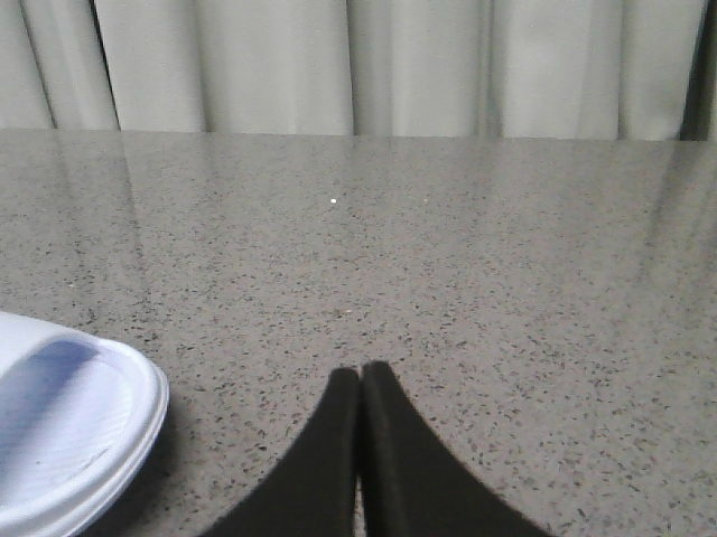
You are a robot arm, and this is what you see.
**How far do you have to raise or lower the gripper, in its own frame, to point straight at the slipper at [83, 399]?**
2.0 inches down

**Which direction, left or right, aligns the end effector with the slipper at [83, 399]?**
left

